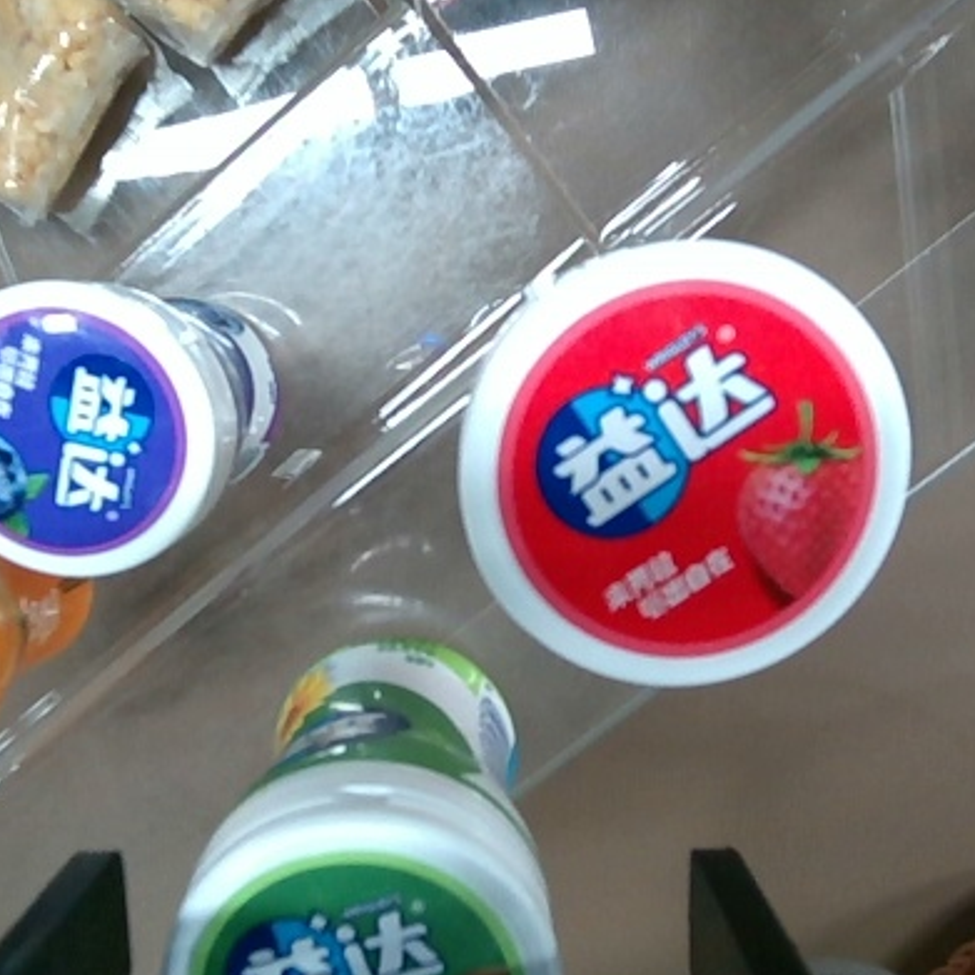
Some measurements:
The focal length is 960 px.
Q1. what in-plane offset gets the end effector aligned with the green gum located at <370, 968> in the wrist cam view
A1. left by 0.004 m, then down by 0.002 m

Q2. What's the z-distance of the green gum located at <370, 968> from the camera?
A2. 0.128 m

